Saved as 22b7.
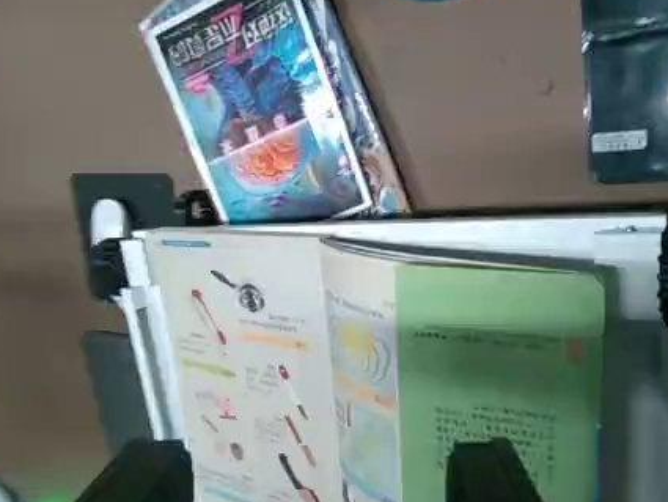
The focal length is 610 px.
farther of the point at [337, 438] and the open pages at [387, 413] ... point at [337, 438]
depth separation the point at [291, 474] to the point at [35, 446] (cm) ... 64.5
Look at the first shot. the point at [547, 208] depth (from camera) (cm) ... 39.0
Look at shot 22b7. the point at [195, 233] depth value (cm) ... 41.6
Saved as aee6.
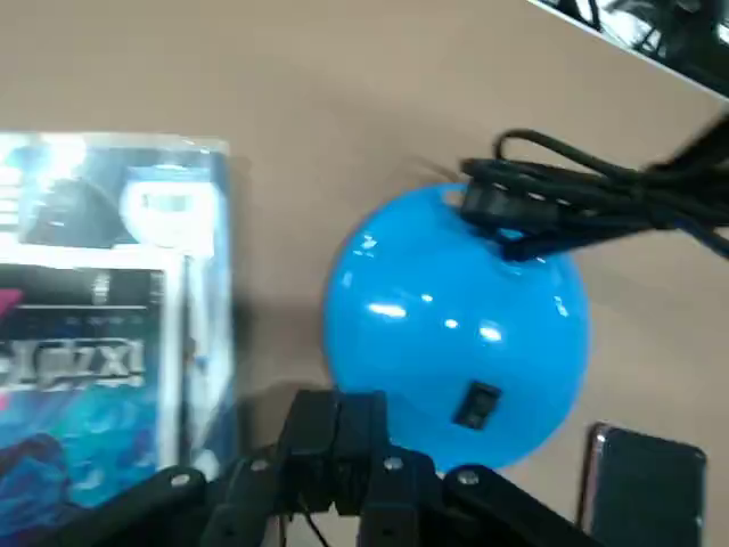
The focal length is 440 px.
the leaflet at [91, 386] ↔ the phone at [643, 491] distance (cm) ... 26.4
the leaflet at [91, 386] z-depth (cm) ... 15.8
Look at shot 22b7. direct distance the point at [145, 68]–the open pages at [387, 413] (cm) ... 47.7
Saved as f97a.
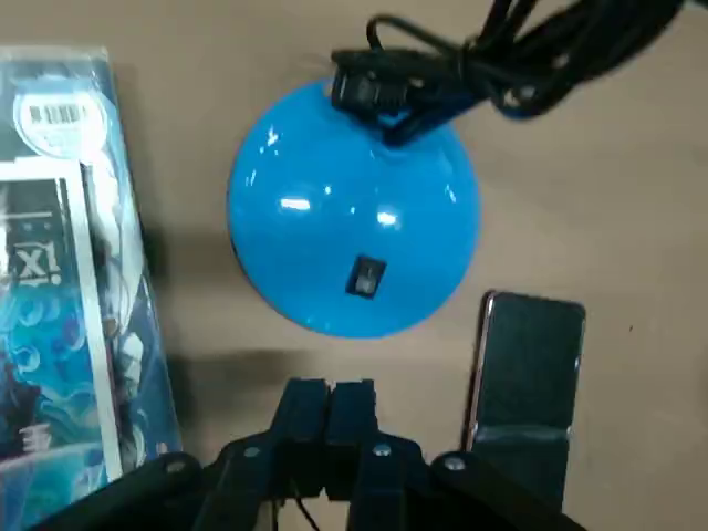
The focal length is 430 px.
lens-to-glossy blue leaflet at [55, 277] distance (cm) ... 18.0
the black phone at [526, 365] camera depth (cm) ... 26.1
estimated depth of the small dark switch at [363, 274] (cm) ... 19.9
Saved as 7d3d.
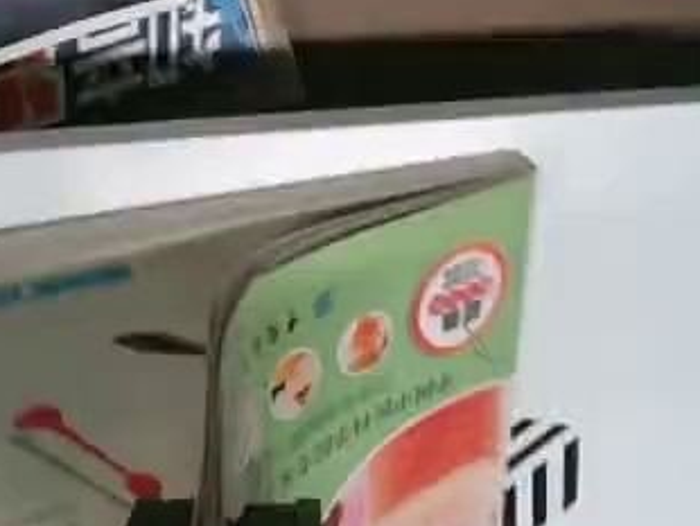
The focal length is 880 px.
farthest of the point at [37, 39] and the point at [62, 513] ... point at [37, 39]
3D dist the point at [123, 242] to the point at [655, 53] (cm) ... 25.4
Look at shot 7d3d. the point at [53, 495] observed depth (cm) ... 21.0
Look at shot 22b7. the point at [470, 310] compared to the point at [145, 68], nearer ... point at [470, 310]
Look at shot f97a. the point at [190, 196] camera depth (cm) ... 20.8
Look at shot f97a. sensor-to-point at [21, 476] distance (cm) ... 17.7
